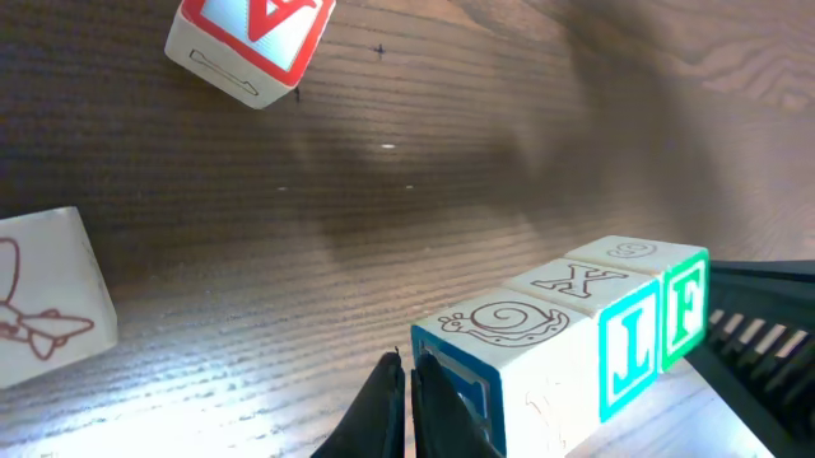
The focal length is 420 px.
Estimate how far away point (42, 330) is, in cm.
7.8
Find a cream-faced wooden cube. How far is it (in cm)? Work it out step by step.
Location: (57, 313)
Opposite edges: (58, 209), (58, 367)
Size in the image = 367 - 209 = 158 px
True size ~ 3.1 cm
Distance from the camera = focal length * true size / size in the image = 420 * 3.1 / 158 = 8.2 cm
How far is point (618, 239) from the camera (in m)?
0.133
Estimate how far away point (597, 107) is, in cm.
23.8
